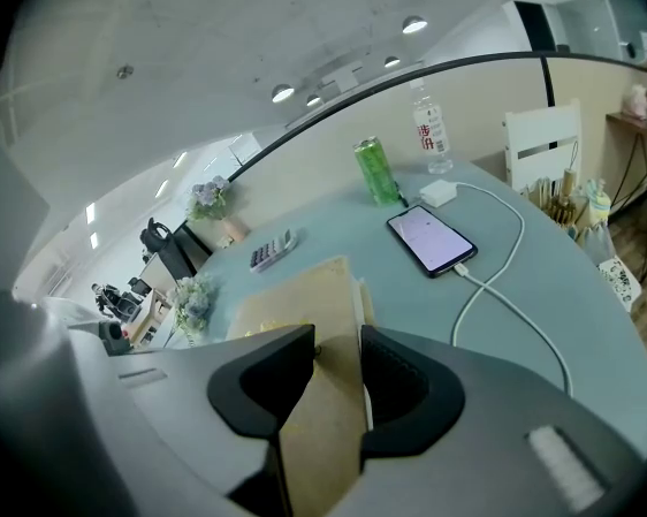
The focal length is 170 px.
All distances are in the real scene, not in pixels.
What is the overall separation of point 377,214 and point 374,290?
0.627 ft

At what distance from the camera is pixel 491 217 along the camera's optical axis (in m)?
0.19

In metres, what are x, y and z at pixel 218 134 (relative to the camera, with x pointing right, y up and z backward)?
(-2.280, 2.534, -2.823)

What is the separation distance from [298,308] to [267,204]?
64.7 centimetres

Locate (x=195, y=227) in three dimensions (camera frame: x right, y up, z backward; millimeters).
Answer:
(-733, 161, -863)

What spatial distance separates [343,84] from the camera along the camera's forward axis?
12.267 ft

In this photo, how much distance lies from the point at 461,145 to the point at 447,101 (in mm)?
146

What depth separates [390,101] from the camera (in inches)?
14.31

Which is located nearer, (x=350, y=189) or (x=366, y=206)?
(x=366, y=206)

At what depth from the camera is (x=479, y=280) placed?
155 millimetres

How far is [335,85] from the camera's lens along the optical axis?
394.7cm

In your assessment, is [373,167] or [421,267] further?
[373,167]

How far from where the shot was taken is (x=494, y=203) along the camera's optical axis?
200mm

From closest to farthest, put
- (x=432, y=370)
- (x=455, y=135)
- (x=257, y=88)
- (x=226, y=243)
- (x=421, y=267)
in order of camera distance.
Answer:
(x=432, y=370), (x=421, y=267), (x=455, y=135), (x=226, y=243), (x=257, y=88)

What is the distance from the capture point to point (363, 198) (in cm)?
44.2

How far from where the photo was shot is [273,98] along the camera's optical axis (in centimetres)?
264.0

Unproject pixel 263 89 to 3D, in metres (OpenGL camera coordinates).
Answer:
(-1.698, 4.346, -3.208)

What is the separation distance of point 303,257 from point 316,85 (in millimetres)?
6277

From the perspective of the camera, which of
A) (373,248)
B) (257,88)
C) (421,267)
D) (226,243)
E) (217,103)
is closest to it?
(421,267)

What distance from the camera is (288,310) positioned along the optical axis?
14.4cm

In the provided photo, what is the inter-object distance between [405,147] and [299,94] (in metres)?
6.08

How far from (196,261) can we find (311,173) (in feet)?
2.88

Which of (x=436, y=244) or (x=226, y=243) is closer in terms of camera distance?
(x=436, y=244)
